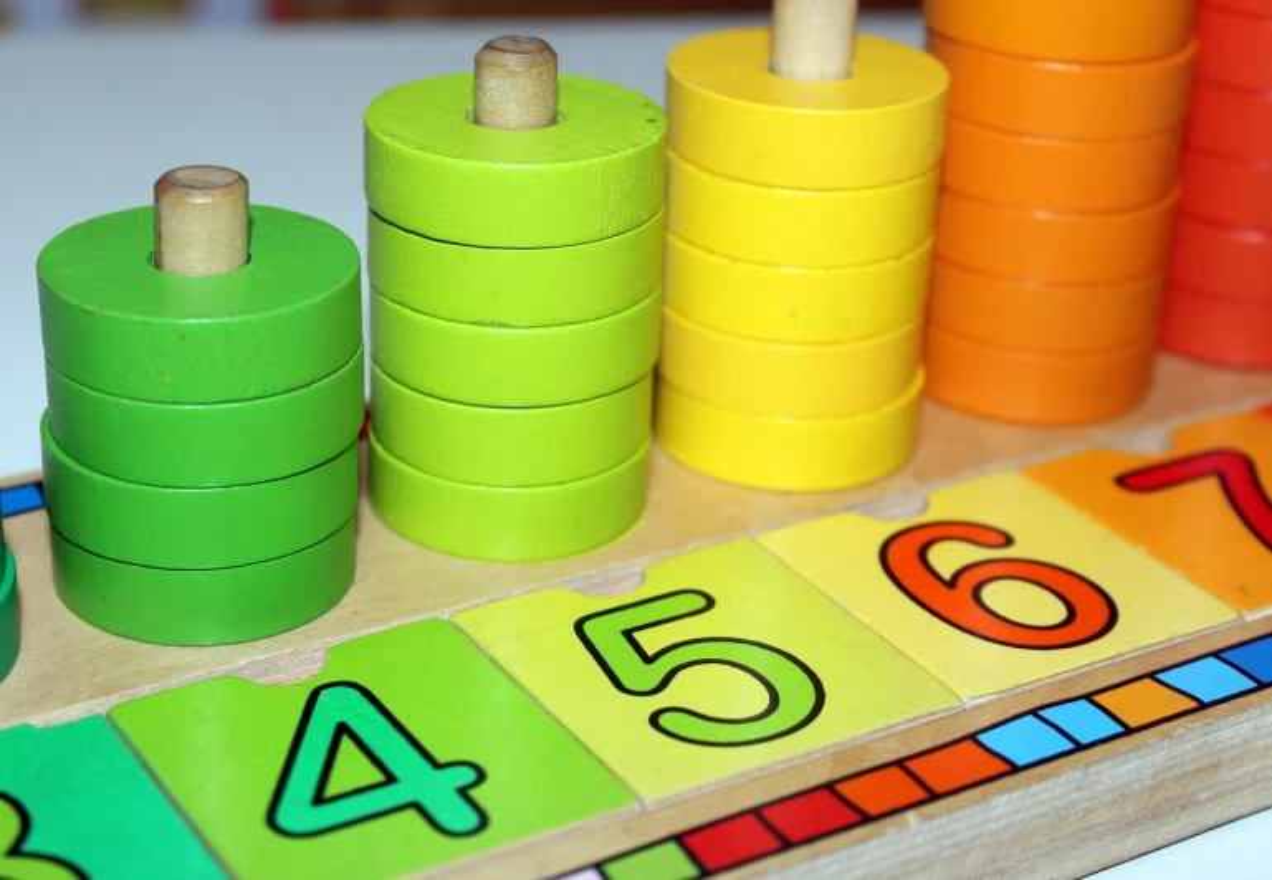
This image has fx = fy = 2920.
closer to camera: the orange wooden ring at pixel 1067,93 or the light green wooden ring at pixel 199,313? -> the light green wooden ring
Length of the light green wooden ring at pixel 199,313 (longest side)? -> 3.5 cm
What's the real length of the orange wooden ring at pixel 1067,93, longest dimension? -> 3.0 cm
